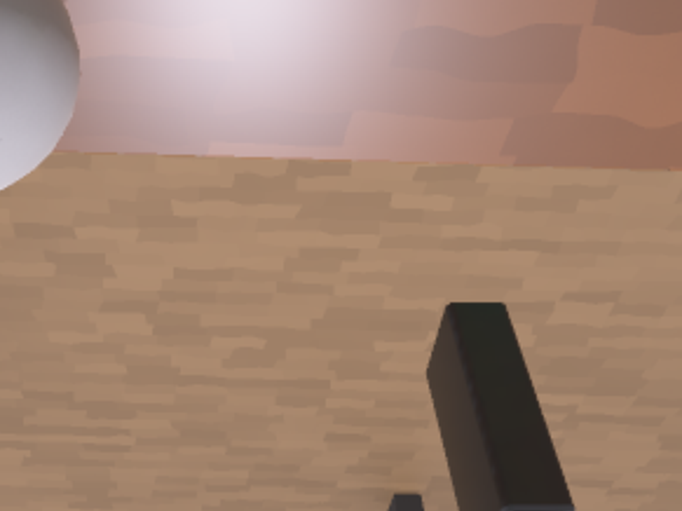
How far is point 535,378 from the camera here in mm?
1886

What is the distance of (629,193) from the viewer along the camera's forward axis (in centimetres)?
156.2

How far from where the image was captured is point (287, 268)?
160.1 cm

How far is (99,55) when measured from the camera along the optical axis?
22.6 centimetres

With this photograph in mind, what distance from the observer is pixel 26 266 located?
153.2 cm

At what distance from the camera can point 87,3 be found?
21.6 centimetres
